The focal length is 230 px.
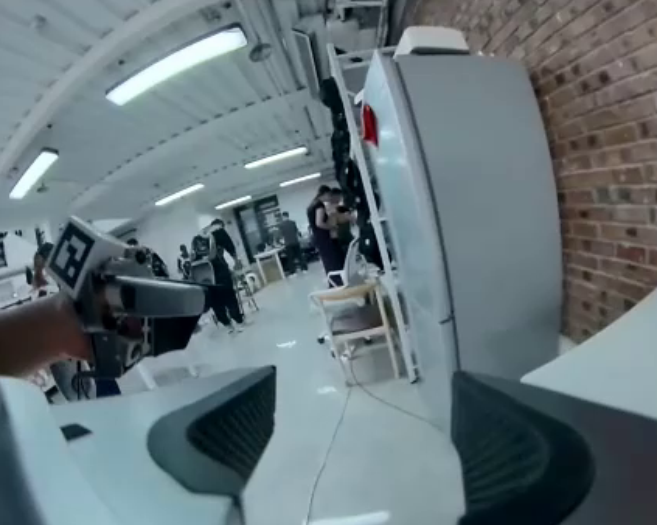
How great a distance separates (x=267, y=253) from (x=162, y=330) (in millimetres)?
3343

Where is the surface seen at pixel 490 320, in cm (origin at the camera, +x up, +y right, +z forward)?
(-20.3, 53.9, 66.5)

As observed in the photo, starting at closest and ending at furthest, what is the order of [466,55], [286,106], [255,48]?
[466,55], [255,48], [286,106]

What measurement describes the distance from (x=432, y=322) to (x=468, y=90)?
2.545 feet

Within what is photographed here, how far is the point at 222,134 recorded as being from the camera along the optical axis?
9.757 feet

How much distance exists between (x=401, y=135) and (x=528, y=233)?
532 mm

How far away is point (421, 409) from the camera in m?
1.08

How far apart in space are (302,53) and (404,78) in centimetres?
194.7

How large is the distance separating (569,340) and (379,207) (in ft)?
3.57

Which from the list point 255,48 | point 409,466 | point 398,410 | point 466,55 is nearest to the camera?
point 466,55

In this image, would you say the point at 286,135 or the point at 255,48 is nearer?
the point at 255,48

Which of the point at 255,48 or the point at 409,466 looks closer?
the point at 409,466

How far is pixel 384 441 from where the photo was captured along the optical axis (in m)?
0.97

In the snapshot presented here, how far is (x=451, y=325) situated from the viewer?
2.204 ft

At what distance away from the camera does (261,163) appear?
11.035ft

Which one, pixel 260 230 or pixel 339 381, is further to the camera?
pixel 260 230

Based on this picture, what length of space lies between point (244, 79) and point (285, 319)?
9.588 ft

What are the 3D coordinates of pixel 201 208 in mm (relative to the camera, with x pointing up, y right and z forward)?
(826, -2025, 3472)

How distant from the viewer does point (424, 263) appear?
0.68 metres

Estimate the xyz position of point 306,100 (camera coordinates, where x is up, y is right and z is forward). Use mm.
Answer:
(2219, -349, 2824)

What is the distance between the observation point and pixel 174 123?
2.56 meters

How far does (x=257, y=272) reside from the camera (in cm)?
364.6

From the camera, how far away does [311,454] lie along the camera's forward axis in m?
1.01
